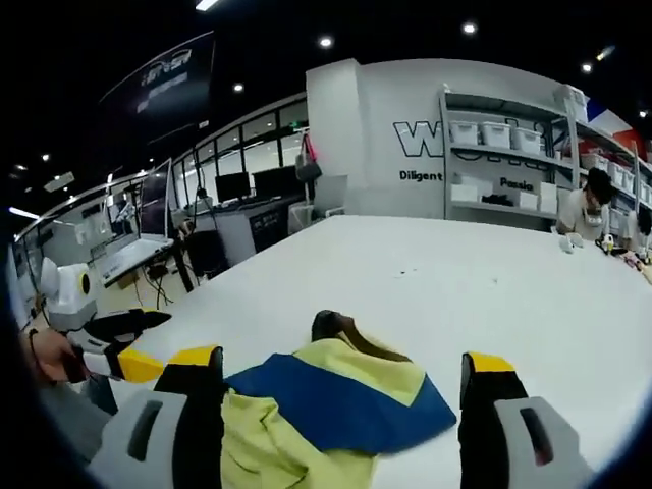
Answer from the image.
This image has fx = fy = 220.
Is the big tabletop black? No, the tabletop is white.
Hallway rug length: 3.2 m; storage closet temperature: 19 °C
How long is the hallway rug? 3.2 m
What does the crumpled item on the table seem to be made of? It seems to be made of soft fabric.
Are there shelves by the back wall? Yes, there are.
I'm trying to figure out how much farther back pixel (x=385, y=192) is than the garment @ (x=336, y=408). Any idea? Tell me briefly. The camera's distance to pixel (x=385, y=192) is greater than its distance to the garment @ (x=336, y=408) by 0.980m.
